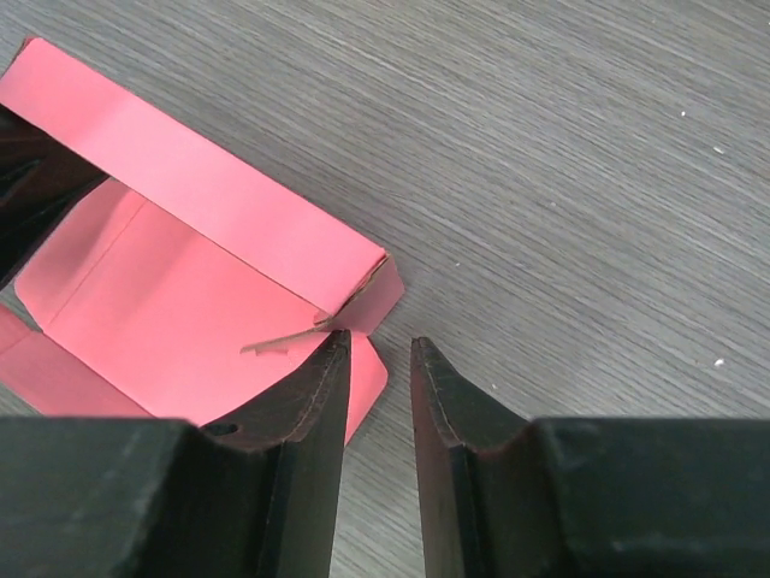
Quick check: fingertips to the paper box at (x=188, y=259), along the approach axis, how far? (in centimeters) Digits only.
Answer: 5.9
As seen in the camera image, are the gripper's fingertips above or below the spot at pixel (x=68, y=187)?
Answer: below
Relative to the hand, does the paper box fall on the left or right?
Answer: left
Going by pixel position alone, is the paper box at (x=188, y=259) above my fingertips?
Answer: yes
